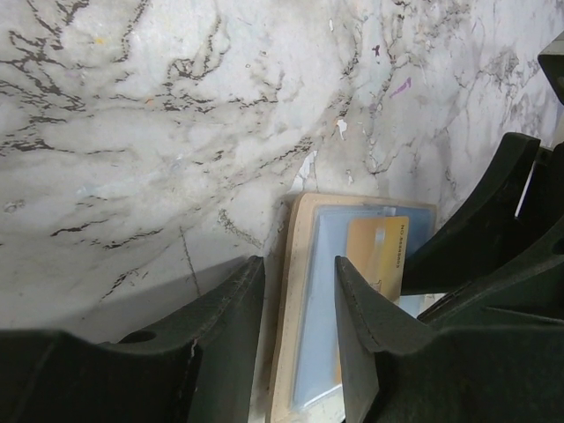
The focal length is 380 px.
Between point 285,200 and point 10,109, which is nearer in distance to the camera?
point 10,109

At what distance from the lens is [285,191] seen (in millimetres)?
159

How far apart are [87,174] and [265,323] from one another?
9.1cm

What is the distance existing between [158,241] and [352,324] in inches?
2.66

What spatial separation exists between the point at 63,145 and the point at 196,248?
0.05 meters

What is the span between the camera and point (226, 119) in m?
0.13

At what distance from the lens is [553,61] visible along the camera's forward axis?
0.602 feet

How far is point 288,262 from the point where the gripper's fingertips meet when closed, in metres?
0.009

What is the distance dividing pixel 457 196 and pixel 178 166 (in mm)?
262

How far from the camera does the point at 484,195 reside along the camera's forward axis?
211mm

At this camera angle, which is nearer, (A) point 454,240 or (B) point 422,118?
(A) point 454,240

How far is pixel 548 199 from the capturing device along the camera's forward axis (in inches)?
7.69

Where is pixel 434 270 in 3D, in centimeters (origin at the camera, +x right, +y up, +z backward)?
(9.1, -3.5, -21.9)

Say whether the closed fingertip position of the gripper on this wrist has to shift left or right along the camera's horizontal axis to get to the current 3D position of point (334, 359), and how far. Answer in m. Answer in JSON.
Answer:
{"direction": "right", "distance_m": 0.020}

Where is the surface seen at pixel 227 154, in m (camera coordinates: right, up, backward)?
(-0.019, 0.020, -0.135)

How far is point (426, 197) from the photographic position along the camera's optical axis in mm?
265

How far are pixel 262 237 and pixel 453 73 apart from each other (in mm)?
204

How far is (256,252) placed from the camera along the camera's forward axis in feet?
0.50

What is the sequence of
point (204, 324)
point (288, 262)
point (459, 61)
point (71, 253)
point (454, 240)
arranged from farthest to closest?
1. point (459, 61)
2. point (454, 240)
3. point (288, 262)
4. point (71, 253)
5. point (204, 324)

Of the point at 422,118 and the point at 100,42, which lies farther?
the point at 422,118

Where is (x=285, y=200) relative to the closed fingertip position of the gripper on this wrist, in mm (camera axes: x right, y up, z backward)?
(-4, 25, -12)

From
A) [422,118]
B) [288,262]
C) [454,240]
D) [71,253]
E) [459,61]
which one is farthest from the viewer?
[459,61]

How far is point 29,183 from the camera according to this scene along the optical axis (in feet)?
0.31

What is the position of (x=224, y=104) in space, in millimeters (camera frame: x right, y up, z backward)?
(-19, 36, -131)

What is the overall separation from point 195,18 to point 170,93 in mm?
24

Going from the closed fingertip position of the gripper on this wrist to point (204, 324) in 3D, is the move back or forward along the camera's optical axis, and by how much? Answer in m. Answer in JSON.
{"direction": "back", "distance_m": 0.066}

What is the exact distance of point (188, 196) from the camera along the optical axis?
12.7 cm
